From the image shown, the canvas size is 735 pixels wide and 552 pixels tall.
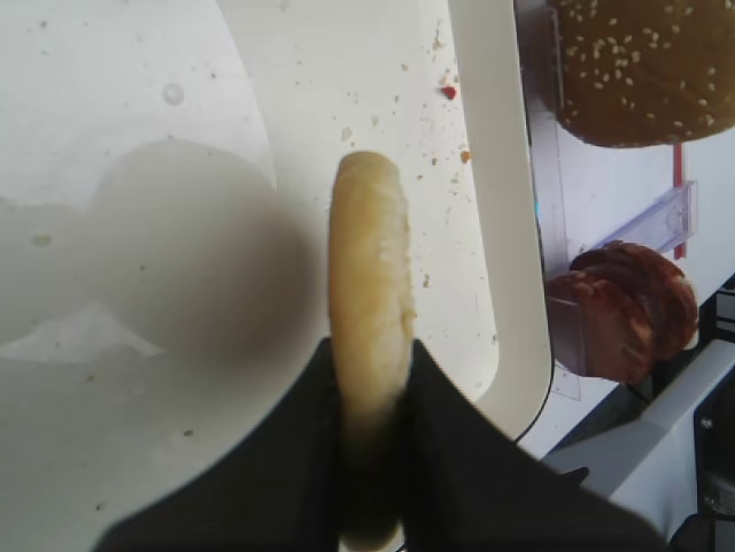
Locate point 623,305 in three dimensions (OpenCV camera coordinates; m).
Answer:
(0.108, 0.024, 0.240)

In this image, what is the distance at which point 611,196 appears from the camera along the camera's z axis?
0.319 m

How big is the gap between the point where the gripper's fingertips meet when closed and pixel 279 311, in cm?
8.0

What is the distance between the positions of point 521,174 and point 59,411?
0.184 metres

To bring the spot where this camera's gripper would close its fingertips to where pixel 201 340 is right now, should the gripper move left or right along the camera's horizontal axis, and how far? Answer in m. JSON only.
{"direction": "left", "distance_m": 0.054}

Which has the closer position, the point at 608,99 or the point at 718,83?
the point at 718,83

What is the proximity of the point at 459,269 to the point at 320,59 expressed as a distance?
11.0 cm

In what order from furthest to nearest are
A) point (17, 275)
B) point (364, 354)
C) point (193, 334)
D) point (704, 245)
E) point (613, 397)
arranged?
point (704, 245)
point (613, 397)
point (193, 334)
point (17, 275)
point (364, 354)

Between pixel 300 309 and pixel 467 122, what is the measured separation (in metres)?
0.106

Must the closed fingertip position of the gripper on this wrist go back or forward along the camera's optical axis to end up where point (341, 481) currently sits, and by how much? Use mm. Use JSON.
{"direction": "back", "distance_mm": 22}

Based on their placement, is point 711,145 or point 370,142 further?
point 711,145

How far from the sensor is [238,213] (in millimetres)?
178

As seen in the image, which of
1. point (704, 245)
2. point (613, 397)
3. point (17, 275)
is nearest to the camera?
point (17, 275)

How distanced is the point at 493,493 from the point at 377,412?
0.034 m

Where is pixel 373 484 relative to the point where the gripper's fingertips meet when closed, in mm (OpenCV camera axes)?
(0, 13, -22)

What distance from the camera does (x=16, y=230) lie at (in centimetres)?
14.3

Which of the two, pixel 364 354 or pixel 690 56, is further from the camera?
pixel 690 56

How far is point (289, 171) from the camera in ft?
0.615

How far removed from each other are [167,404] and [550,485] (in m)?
0.139

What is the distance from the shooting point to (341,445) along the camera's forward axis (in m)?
0.096

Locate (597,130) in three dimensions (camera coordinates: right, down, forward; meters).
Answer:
(0.090, -0.047, 0.223)

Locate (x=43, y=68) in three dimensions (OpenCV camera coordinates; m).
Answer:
(-0.081, -0.045, 0.140)

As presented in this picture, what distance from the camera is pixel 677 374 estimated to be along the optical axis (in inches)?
16.51

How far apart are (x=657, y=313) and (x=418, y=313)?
106 millimetres

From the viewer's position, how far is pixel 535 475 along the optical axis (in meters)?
0.068

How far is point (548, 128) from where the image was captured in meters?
0.273

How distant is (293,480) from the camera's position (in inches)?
2.64
